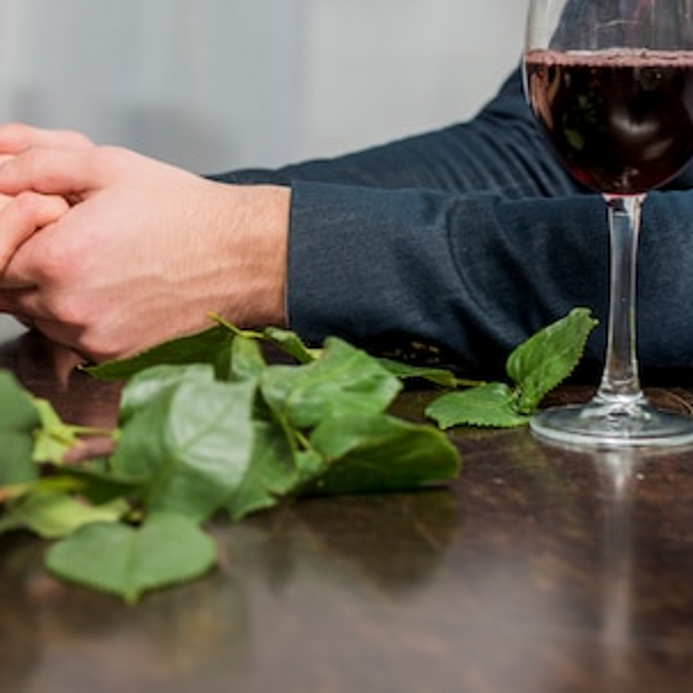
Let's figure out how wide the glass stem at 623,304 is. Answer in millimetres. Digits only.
9
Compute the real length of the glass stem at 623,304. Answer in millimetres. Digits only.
85
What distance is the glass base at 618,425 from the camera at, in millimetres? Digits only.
1175
